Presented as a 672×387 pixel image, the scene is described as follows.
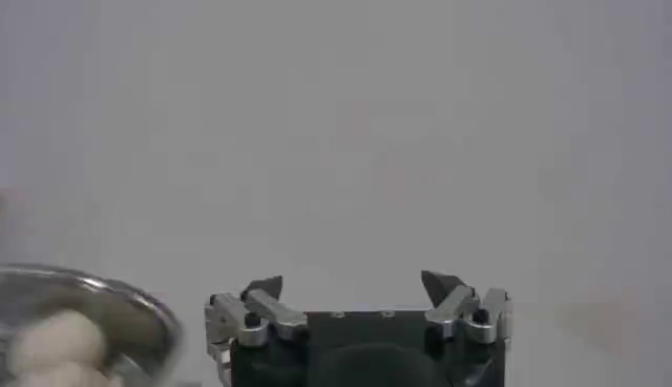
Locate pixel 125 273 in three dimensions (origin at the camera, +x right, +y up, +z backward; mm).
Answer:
(-395, -135, -634)

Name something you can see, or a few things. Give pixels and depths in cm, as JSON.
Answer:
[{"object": "steamer", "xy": [126, 300], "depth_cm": 36.8}]

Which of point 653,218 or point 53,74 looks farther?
point 53,74

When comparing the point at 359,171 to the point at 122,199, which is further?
the point at 122,199

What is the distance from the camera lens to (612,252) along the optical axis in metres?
0.47

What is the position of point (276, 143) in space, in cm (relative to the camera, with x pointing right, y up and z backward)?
(-10.7, 9.5, -58.4)

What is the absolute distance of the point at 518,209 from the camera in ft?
1.62

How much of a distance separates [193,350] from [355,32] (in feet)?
1.96

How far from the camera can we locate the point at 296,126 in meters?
0.58

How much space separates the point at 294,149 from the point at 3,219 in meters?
0.63

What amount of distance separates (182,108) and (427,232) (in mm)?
488

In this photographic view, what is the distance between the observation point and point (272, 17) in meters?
0.61

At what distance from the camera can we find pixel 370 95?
550mm

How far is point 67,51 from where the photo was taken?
0.71 metres

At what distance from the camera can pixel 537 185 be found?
0.49m

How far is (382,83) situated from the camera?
546mm

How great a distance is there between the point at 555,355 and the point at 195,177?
24.77 inches
